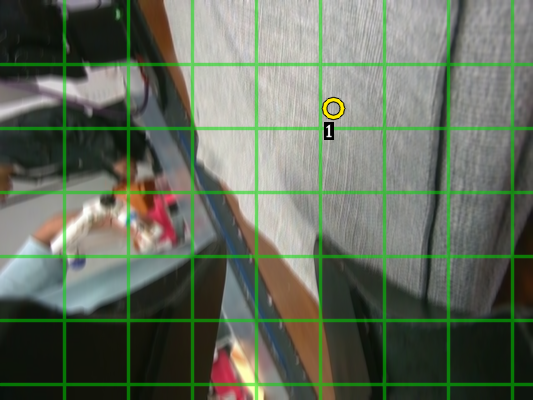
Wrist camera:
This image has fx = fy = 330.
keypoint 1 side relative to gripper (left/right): right
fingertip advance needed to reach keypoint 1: 0.005 m
